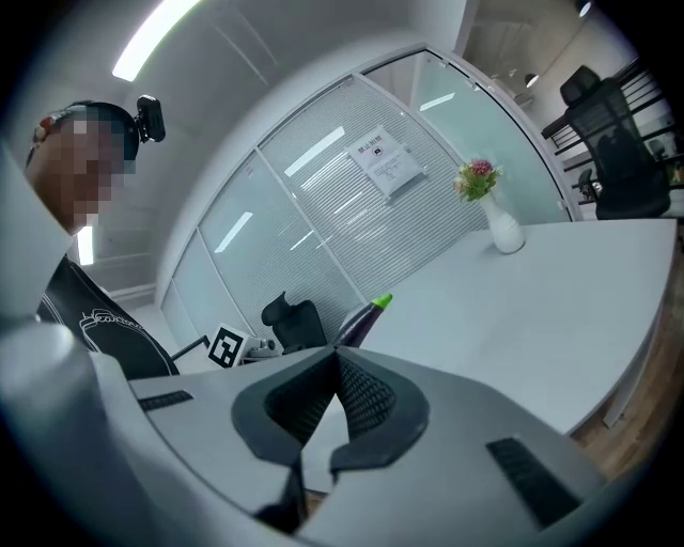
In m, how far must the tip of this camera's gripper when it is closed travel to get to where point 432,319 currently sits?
0.459

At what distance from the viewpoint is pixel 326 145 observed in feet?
3.574

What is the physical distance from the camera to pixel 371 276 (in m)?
1.143

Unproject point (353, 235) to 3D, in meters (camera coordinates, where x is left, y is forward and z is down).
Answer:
(-0.086, 1.138, -0.247)

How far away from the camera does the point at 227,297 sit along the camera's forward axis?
60.01 inches

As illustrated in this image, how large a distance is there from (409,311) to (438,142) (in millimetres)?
1227

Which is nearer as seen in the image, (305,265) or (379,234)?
(379,234)

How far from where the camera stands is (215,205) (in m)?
1.426

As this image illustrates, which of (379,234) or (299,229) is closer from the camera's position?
(379,234)

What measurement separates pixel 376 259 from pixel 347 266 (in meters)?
0.215

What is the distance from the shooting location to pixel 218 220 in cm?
143.5

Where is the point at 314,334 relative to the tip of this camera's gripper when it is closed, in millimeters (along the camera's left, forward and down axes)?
(183, 1007, 416)

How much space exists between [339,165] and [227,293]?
64.66 inches

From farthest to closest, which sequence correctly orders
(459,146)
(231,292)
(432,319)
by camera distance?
(231,292) → (459,146) → (432,319)

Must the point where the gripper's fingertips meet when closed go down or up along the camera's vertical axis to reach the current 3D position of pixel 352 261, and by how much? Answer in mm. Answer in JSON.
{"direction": "up", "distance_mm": 117}

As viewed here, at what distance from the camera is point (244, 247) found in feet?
4.536

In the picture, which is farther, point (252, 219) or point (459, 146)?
point (252, 219)

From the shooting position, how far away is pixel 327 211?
3.792ft

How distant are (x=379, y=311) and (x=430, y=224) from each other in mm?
1018

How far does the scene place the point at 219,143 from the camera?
134.4 cm

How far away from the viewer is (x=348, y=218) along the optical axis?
112.8 centimetres

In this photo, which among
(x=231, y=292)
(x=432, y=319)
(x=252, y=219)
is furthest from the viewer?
(x=231, y=292)

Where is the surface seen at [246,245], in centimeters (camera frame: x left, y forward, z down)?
(88.1, 137.3, -23.2)

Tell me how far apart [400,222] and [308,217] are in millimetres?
678

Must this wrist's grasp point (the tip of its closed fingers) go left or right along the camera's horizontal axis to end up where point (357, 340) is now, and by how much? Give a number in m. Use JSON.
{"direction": "right", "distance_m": 0.030}

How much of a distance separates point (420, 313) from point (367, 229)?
73.3 centimetres

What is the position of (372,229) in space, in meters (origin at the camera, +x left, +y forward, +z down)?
(-0.219, 1.101, -0.287)
